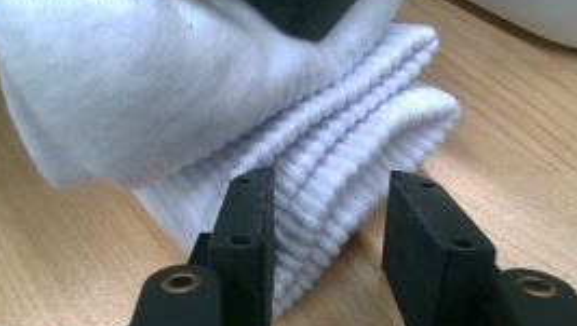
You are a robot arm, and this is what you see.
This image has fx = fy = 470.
<question>Please report the distance between the lens and the surface at (312, 7). A rough figure will do. Reply in plain English.</question>
<answer>Roughly 96 millimeters.</answer>
<question>Not the pixel distance, the real one: how far is the white sock at (160, 98) from the surface at (372, 93)? A rough figure will do. Reply in plain English.</question>
<answer>Straight line: 47 millimeters.</answer>
<question>How far into the scene is the white sock at (160, 98), counting from the camera? A rough figure will do. Reply in plain English.</question>
<answer>Roughly 82 millimeters from the viewpoint.</answer>
<question>Judge whether the surface at (102, 322) lies more than 60 millimeters away from the camera. Answer yes or no.</question>
<answer>Yes.</answer>
<question>Any idea how far the surface at (359, 52) is from the surface at (150, 225)? A rough figure will do. Reply in plain English.</question>
<answer>Straight line: 72 millimeters.</answer>
<question>The surface at (150, 225) further away than the surface at (377, 199)? Answer yes or no.</question>
<answer>Yes.</answer>
